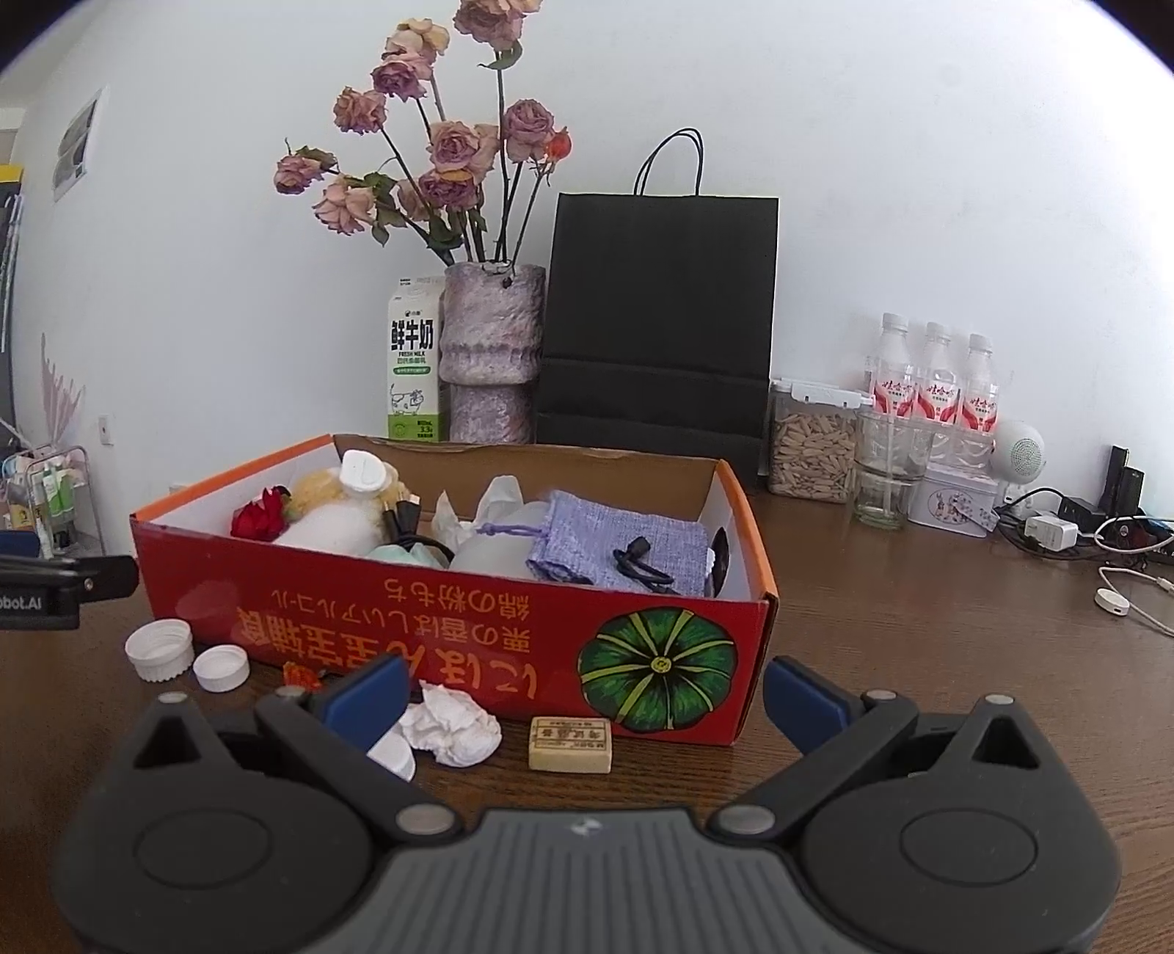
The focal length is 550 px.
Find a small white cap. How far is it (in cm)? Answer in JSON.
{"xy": [221, 668], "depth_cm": 21.5}
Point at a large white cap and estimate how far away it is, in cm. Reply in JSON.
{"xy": [160, 650], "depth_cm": 21.1}
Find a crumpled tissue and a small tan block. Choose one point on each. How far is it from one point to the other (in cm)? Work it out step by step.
Crumpled tissue: pixel (452, 723), depth: about 19.4 cm
Small tan block: pixel (571, 745), depth: about 19.4 cm
Difference across the image: about 4.6 cm
Depth difference = 19.4 - 19.4 = 0.0 cm
Straight-line distance = sqrt(difference across the image^2 + depth difference^2) = sqrt(4.6^2 + 0.0^2) = 4.6 cm
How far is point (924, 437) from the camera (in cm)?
47.2
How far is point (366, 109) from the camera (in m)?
0.46
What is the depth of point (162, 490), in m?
1.04
